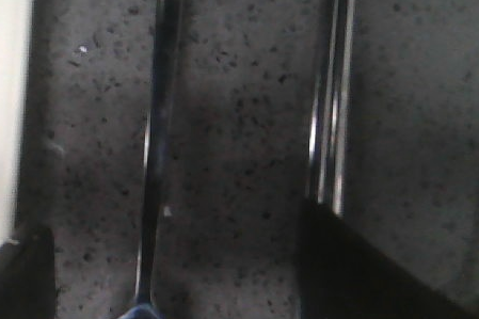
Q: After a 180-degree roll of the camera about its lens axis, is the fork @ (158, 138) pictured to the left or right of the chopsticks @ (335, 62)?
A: Right.
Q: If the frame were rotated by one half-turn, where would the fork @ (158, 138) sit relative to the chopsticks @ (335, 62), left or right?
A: Right.
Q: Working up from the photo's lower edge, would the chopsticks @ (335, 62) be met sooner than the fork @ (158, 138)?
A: No.
